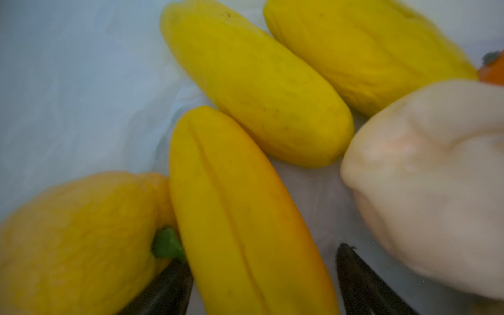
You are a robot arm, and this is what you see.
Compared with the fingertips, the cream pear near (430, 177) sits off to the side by fifty-four millimetres to the right.
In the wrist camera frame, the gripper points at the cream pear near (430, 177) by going up.
